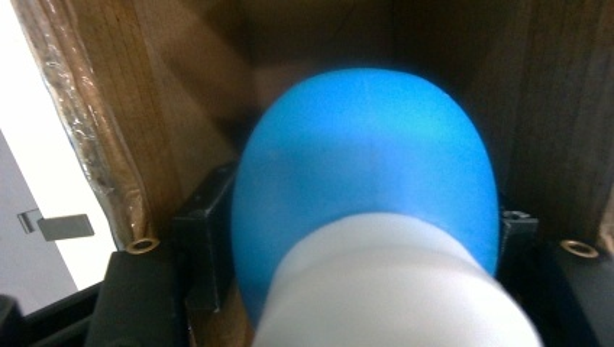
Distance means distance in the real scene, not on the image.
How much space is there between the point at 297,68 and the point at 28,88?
204 mm

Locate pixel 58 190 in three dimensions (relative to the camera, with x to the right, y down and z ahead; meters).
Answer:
(-0.207, 0.014, 0.259)

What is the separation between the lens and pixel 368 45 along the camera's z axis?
0.650 feet

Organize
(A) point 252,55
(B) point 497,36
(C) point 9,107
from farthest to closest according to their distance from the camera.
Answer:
1. (C) point 9,107
2. (A) point 252,55
3. (B) point 497,36

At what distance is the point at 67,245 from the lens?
0.910 ft

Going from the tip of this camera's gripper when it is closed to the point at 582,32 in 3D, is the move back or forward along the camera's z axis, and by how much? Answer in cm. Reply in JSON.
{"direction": "back", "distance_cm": 5.7}

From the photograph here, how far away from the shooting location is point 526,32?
6.9 cm

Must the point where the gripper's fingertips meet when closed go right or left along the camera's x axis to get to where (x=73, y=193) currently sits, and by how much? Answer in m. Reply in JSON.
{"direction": "left", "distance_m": 0.205}

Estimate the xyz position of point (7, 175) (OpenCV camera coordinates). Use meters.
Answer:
(-0.251, 0.001, 0.262)

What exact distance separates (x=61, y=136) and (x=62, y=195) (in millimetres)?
52

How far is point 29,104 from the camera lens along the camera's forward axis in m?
0.24

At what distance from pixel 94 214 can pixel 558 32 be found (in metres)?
0.32

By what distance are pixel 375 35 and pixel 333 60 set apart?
1.17 inches

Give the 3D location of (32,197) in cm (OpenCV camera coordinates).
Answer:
(-23.8, 2.0, 27.0)

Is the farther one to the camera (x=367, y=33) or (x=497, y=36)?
(x=367, y=33)

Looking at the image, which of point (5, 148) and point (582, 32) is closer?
point (582, 32)

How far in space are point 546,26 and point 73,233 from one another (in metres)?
0.34

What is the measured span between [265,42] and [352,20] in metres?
0.06

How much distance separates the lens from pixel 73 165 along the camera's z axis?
252 mm

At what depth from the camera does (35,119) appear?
0.24m

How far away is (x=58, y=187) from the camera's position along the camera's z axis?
259mm

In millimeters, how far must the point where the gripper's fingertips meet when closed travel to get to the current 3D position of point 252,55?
123

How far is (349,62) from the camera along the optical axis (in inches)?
7.94

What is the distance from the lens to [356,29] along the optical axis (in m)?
0.20

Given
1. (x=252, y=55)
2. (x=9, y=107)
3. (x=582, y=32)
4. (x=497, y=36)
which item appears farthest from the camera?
(x=9, y=107)

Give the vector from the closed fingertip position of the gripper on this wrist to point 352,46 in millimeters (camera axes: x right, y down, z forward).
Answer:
(19, -88, 85)

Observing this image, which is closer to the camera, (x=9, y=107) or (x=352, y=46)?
(x=352, y=46)
